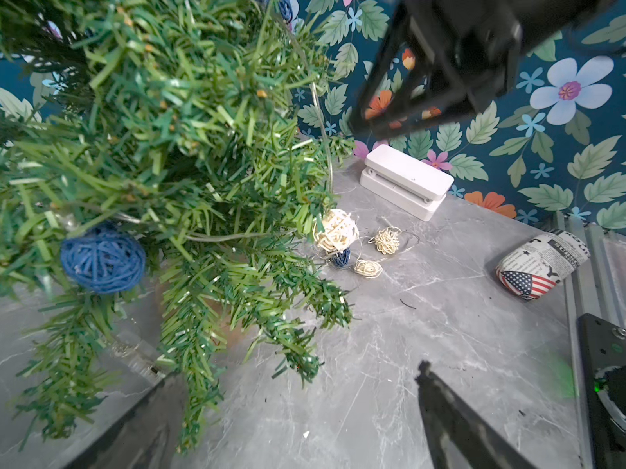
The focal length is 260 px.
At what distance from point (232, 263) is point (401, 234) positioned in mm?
336

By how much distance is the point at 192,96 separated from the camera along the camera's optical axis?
0.281 ft

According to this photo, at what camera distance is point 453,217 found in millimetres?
471

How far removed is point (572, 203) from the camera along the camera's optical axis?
467mm

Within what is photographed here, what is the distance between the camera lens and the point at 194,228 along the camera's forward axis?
0.119 meters

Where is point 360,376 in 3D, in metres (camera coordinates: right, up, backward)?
(0.050, -0.144, -0.283)

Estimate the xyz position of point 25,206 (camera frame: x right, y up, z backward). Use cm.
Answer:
(-10.4, 1.0, -9.2)

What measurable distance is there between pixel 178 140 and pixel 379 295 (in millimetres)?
317

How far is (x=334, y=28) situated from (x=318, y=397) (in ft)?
1.908

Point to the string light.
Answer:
(335, 233)

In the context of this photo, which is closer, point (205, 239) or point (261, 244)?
point (205, 239)

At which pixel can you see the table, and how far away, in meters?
(430, 324), 0.332 meters

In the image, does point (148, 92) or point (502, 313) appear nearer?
point (148, 92)

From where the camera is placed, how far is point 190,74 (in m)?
0.086

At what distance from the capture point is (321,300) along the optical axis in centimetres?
16.8

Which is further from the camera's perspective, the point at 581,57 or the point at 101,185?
the point at 581,57

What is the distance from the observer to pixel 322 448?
239 millimetres

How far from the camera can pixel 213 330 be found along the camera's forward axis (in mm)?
166

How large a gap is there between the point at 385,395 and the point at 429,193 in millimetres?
292
